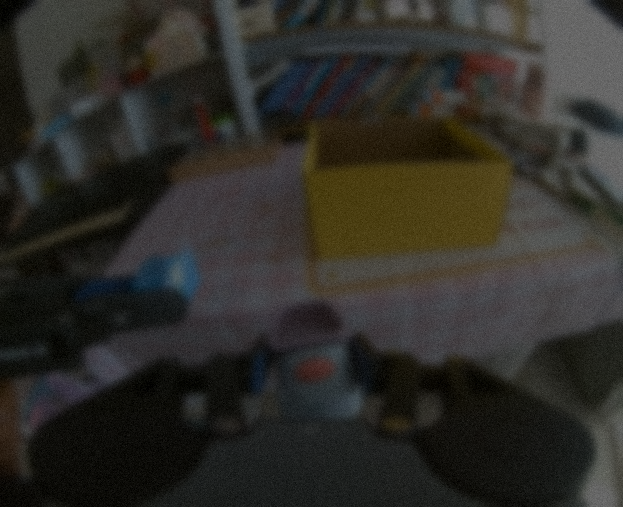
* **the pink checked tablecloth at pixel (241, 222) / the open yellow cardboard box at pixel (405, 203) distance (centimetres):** 27
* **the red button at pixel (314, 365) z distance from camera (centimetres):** 11
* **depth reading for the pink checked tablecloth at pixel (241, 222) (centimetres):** 46
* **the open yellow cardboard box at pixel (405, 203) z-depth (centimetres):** 29
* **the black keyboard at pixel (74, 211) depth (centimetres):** 66
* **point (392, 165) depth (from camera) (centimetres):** 27
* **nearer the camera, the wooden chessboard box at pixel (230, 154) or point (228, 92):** wooden chessboard box at pixel (230, 154)
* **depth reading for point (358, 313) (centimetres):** 31
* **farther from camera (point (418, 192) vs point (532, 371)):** point (532, 371)
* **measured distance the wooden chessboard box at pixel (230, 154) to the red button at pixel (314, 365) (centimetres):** 63
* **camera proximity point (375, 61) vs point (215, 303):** point (215, 303)
